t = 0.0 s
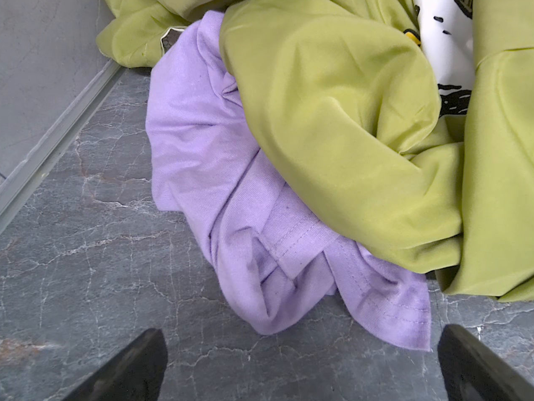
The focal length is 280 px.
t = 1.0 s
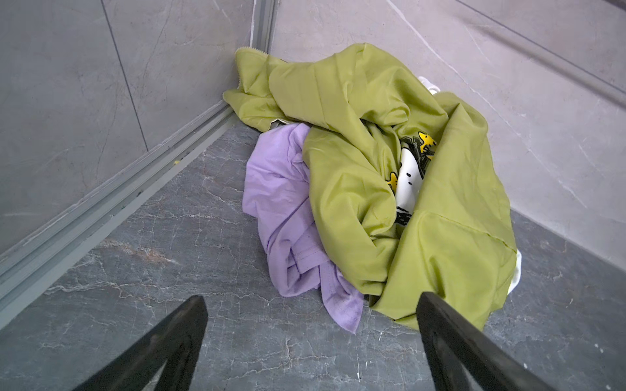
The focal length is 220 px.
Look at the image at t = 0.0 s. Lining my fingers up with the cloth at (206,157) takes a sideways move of 6 cm to the left.
